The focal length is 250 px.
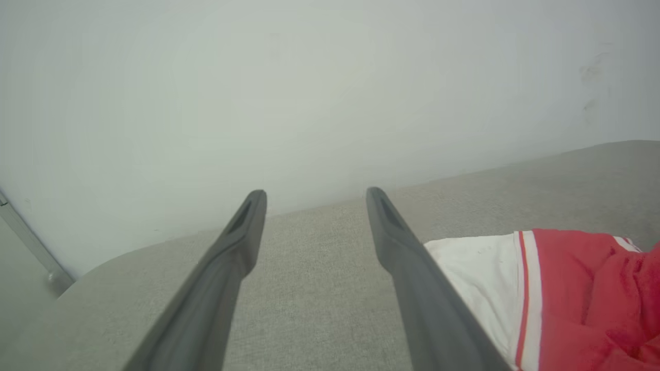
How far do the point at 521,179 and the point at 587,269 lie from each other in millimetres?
220

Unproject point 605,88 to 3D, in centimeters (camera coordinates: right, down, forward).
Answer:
(71.8, -23.0, 60.8)

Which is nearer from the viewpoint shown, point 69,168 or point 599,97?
point 69,168

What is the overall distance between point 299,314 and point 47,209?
2.250 feet

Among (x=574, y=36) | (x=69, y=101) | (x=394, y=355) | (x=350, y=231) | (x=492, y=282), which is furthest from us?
(x=574, y=36)

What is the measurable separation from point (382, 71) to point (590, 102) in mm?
575

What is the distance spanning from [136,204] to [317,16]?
0.564 m

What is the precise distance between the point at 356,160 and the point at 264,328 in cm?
42.1

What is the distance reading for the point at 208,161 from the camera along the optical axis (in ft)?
1.794

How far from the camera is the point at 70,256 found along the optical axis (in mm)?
595

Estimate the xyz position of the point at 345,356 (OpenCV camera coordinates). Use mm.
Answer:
(13, 144, 199)

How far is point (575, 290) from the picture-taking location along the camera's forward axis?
197mm

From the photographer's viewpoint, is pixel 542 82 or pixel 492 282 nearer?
pixel 492 282

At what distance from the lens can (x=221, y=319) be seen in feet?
0.215

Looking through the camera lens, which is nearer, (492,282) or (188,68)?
(492,282)

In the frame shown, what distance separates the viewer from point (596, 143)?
2.194 ft

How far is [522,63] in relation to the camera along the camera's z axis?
556 mm

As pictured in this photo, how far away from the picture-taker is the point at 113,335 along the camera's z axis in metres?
0.256

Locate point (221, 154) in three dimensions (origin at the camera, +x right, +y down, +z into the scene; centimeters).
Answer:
(-23.2, -5.0, 54.5)

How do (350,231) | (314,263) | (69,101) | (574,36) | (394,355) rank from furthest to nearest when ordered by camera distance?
(574,36)
(69,101)
(350,231)
(314,263)
(394,355)

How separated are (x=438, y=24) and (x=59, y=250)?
3.341 ft

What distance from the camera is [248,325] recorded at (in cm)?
23.9

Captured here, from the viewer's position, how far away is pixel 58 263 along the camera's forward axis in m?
0.597
